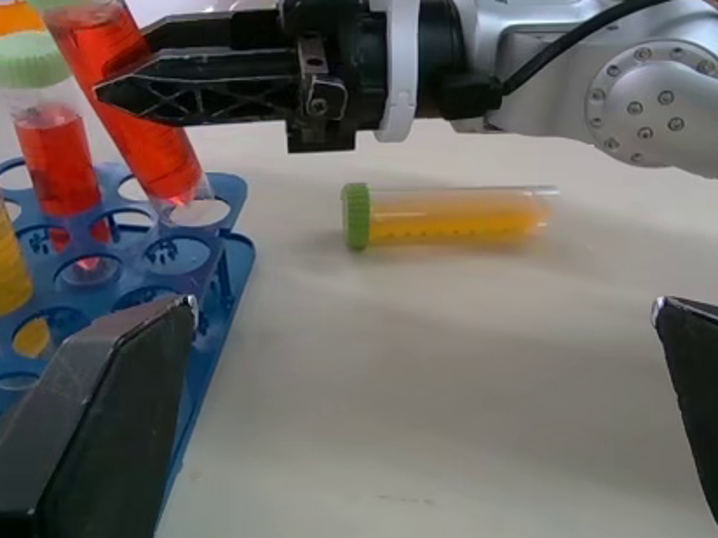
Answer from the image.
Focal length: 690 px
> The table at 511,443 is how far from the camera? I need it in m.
0.277 m.
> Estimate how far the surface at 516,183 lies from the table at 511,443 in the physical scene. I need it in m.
0.212 m.
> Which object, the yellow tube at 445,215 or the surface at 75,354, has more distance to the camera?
The yellow tube at 445,215.
